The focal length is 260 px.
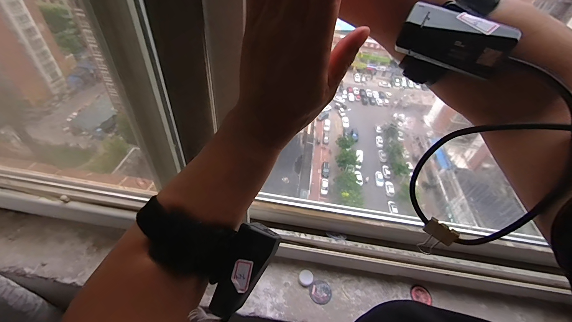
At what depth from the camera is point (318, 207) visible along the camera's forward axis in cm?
55.3

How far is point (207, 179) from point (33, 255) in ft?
1.889

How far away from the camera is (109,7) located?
0.981ft

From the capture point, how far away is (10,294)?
0.428m

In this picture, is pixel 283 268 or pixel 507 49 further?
pixel 283 268

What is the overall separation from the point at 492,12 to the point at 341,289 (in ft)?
1.681

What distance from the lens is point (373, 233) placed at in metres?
0.556

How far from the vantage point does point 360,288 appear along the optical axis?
0.543m

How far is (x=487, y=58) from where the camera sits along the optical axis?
0.171 meters

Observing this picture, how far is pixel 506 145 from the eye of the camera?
221mm

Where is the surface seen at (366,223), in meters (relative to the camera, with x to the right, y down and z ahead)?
(0.168, 0.131, 0.545)

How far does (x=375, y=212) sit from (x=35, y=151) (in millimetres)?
1815

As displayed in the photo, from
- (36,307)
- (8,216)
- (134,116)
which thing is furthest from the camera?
(8,216)

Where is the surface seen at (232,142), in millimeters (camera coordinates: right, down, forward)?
(-42, -15, 207)

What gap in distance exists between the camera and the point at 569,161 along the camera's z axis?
168 mm

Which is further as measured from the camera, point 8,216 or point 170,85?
point 8,216

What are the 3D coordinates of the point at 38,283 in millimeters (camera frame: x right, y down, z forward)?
(-474, 234, 498)

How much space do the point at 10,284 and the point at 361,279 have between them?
2.068ft

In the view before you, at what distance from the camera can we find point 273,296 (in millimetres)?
517

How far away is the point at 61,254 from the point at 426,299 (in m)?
0.750

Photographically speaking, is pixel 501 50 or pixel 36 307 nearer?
pixel 501 50

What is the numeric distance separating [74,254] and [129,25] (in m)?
0.480

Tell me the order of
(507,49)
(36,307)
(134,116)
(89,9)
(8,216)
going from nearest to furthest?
(507,49)
(89,9)
(134,116)
(36,307)
(8,216)
